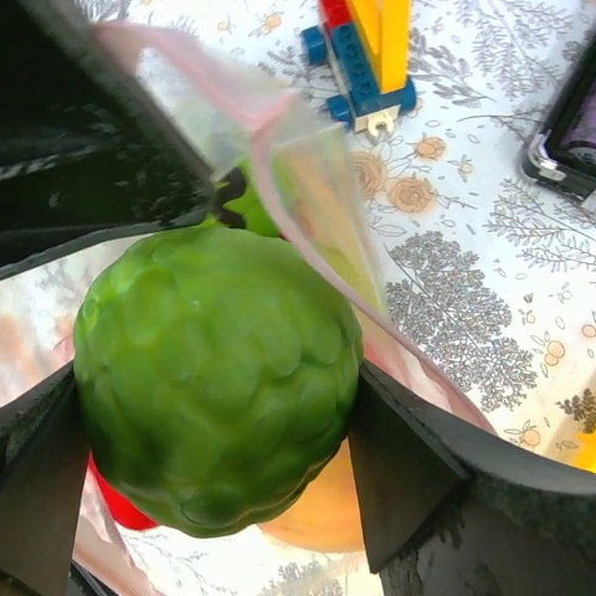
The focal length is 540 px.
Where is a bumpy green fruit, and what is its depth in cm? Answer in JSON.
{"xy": [212, 311], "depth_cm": 10.8}
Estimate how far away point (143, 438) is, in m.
0.106
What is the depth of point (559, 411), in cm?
34.0
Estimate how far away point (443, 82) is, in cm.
40.2
